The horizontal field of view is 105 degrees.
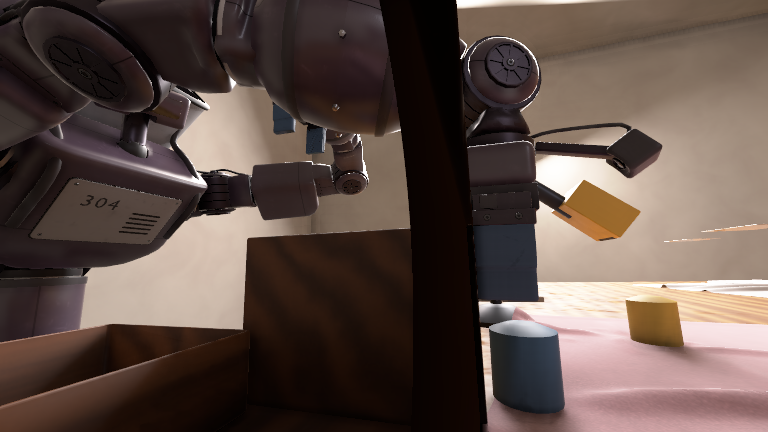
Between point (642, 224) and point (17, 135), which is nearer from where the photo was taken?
point (17, 135)

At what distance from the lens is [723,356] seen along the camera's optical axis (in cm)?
31.1

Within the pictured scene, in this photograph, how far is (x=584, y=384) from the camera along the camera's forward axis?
25.1 cm

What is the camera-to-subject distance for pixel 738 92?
231.8cm

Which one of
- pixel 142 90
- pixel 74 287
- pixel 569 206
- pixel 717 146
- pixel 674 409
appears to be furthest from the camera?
pixel 717 146

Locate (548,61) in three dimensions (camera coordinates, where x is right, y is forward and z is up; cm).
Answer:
(153.3, 277.0, 144.0)

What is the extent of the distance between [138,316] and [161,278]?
0.700ft

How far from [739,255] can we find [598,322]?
281.1cm

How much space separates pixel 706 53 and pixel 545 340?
3624mm

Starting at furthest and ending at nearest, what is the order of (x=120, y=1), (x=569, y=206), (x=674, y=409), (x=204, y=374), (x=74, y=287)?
(x=74, y=287) > (x=569, y=206) > (x=120, y=1) > (x=674, y=409) > (x=204, y=374)

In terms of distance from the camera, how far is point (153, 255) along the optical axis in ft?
5.362

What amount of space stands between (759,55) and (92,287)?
4.641 m

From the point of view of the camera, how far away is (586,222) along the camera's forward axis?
0.483m

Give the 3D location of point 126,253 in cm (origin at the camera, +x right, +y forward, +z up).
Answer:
(-57.7, 66.6, -8.4)

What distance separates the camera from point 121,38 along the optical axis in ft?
0.777

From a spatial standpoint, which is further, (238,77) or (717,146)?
(717,146)

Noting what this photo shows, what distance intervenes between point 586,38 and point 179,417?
345.1 cm

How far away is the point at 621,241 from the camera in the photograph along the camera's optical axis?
2.399 m

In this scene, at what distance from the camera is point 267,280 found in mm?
234

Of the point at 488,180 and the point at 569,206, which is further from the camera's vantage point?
the point at 569,206

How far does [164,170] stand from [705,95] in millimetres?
3610

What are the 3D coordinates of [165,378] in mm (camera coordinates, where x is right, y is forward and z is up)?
(-115, 156, -85)

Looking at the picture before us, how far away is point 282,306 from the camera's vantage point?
22.7cm
